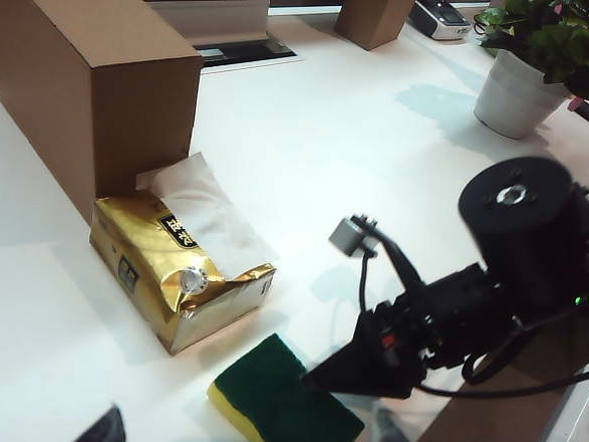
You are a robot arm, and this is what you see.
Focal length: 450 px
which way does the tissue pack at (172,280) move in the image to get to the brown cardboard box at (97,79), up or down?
Up.
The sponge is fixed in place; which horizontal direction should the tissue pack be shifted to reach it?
Right.
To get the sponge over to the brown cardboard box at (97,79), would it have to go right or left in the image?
Left.
